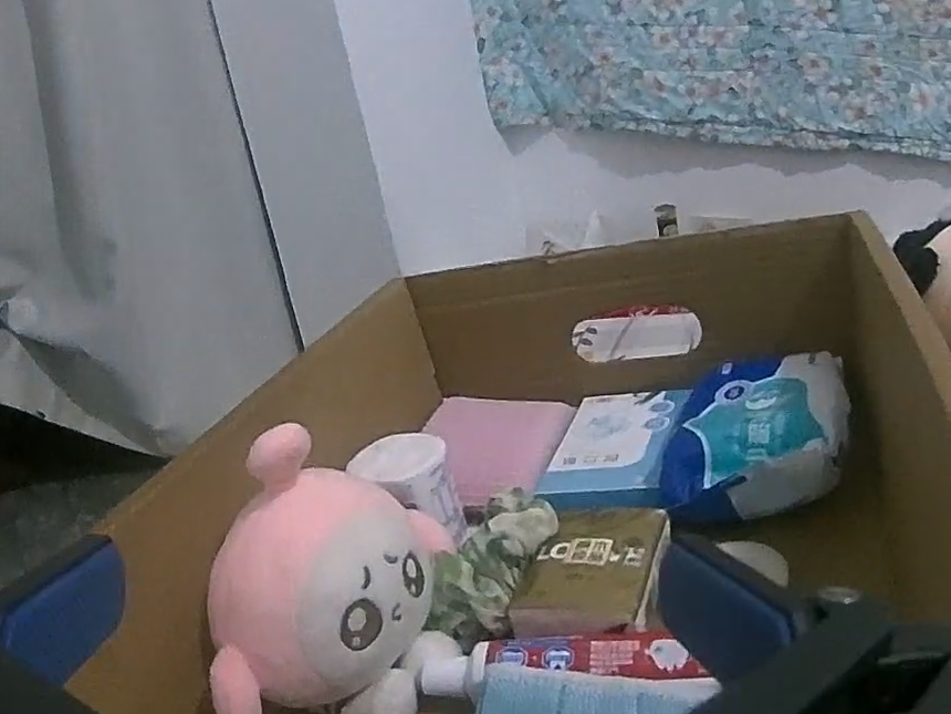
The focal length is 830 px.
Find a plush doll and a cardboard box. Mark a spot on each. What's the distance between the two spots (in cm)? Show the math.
Plush doll: at (320, 591), depth ~ 32.0 cm
Cardboard box: at (922, 526), depth ~ 25.3 cm
Gap across the image ~ 22.6 cm
Depth gap = 32.0 - 25.3 = 6.7 cm
Straight-line distance = sqrt(gap across the image**2 + depth gap**2) = sqrt(22.6**2 + 6.7**2) = 23.6 cm
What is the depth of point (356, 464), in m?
0.449
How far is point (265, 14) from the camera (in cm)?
138.5
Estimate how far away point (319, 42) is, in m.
1.359
